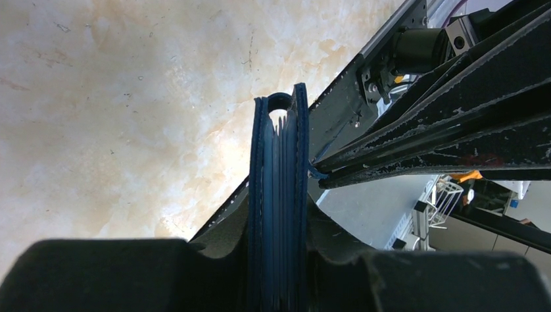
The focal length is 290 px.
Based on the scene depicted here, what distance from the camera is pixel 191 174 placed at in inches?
9.36

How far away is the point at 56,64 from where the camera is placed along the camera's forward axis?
0.155 meters

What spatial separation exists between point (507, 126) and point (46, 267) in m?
0.111

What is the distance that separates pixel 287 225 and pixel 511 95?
7.5 centimetres

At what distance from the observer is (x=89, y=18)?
160 mm

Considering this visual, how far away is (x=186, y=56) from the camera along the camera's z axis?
0.206 m

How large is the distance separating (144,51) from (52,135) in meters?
0.074

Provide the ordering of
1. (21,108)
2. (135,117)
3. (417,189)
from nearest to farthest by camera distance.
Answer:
(21,108), (135,117), (417,189)

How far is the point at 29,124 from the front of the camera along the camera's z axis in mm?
154

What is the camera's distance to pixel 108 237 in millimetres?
203

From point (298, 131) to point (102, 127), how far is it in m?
0.153

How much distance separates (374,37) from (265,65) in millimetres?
199

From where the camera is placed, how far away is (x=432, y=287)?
31 millimetres

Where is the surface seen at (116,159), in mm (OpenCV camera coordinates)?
(-107, 2, 192)

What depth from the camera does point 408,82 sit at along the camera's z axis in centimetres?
43.3

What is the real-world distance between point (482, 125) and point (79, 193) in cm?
21.6

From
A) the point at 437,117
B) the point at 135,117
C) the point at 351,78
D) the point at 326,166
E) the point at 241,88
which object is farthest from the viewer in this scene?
the point at 351,78

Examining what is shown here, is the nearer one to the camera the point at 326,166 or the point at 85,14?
the point at 326,166

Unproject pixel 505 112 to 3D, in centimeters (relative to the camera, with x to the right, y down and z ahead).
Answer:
(7.2, -1.3, 8.7)

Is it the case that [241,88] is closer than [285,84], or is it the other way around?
[241,88]

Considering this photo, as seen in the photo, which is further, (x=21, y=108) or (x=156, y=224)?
(x=156, y=224)

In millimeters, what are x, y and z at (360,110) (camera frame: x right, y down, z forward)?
(118, -63, 393)

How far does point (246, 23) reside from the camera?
23.3cm
